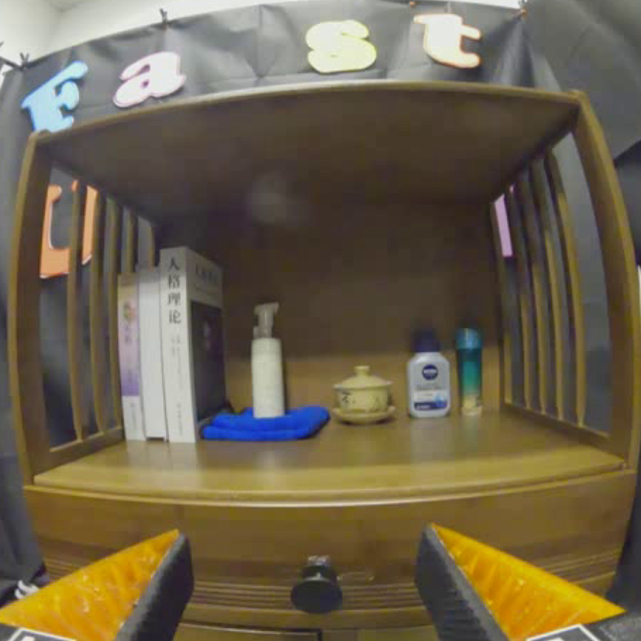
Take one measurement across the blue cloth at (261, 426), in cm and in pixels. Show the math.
Physical size: about 15.5 cm
Endpoints: (202, 431), (326, 421)
Apparent size = sqrt((326 - 202)^2 + (431 - 421)^2) = 124 px
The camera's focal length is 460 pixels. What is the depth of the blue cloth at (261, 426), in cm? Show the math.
Distance from the camera = focal length * physical size / apparent size = 460 * 15.5 / 124 = 57.5 cm
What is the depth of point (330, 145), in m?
0.450
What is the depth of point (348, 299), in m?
0.665
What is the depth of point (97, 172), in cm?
45.1
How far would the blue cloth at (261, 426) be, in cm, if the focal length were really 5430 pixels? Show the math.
Distance from the camera = focal length * physical size / apparent size = 5430 * 15.5 / 124 = 678.8 cm
